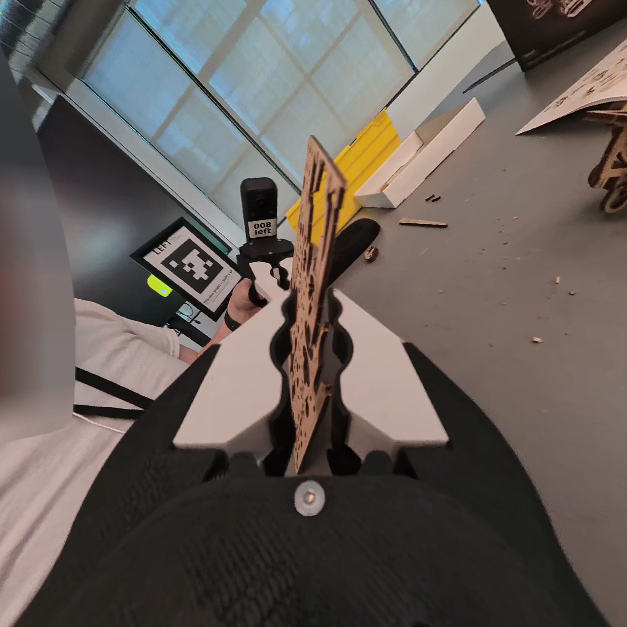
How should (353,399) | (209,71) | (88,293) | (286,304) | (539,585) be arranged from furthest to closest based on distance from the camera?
(209,71) → (88,293) → (286,304) → (353,399) → (539,585)

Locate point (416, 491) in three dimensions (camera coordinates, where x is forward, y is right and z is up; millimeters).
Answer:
(51, 20, -34)

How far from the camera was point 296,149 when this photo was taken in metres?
2.695

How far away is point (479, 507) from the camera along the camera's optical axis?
52mm

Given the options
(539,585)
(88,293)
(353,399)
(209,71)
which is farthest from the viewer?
(209,71)

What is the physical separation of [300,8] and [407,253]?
3289 millimetres

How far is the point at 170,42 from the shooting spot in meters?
2.314

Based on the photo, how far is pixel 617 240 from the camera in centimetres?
12.9

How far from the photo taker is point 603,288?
11.9 centimetres

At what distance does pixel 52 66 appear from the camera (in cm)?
222.0

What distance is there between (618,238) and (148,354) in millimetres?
473

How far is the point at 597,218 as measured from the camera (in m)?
0.144

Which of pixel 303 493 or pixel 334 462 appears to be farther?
pixel 334 462

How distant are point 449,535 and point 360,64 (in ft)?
11.211

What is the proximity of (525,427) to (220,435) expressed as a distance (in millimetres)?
117

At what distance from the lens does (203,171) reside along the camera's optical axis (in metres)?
2.702

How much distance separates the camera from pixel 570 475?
89 mm

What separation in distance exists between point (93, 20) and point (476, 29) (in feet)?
10.680

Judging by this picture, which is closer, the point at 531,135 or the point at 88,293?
the point at 531,135

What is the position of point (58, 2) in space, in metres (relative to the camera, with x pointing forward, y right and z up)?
(1.703, -1.633, 1.991)

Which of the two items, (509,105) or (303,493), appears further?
(509,105)

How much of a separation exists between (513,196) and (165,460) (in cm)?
27.5

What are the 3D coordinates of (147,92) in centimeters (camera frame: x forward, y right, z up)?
(242.6, -151.5, 201.4)
